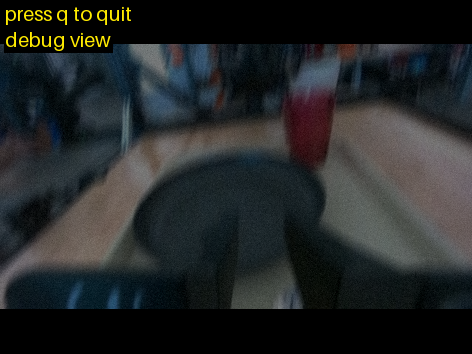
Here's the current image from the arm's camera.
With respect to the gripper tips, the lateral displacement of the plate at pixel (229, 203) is 0.02 m left.
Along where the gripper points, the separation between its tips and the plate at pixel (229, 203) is 0.21 m.
